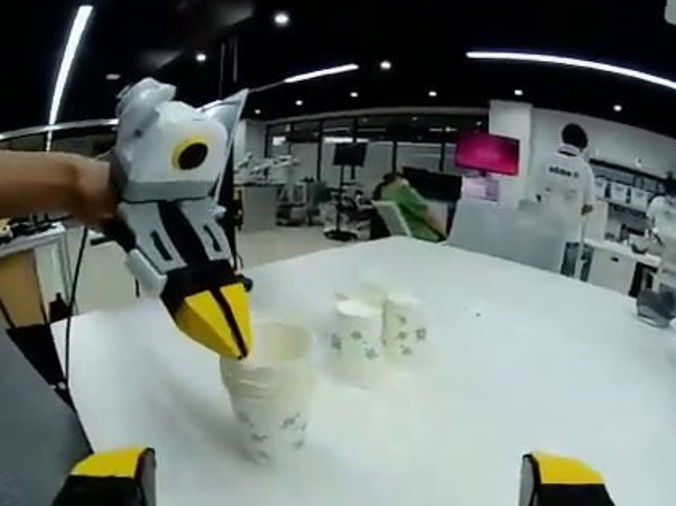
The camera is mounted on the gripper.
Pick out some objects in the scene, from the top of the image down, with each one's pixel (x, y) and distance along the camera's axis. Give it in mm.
- pink display screen: [488, 152], 2657 mm
- black monitor: [347, 155], 4497 mm
- black monitor: [433, 186], 4613 mm
- gray mesh chair: [389, 211], 2104 mm
- gray mesh chair: [478, 223], 1178 mm
- gray mesh chair: [533, 237], 1037 mm
- white paper cup: [404, 324], 404 mm
- white paper cup: [357, 350], 371 mm
- white paper cup: [270, 392], 220 mm

